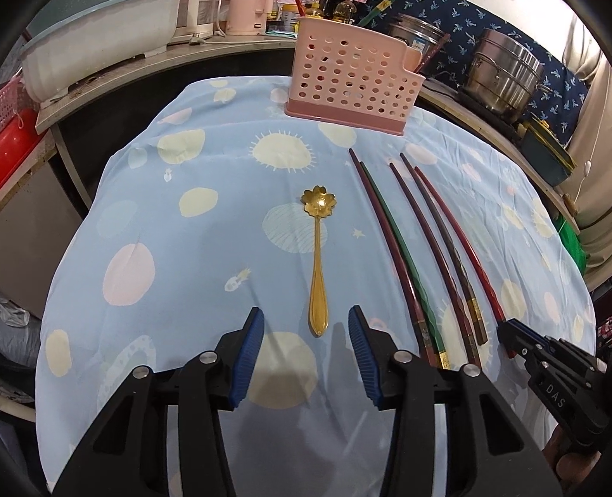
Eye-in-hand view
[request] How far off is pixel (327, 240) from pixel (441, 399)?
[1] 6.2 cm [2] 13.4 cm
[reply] [2] 13.4 cm
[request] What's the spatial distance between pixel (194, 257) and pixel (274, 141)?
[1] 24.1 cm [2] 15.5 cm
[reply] [2] 15.5 cm
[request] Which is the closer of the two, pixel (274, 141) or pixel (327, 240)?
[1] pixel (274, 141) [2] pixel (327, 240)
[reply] [2] pixel (327, 240)
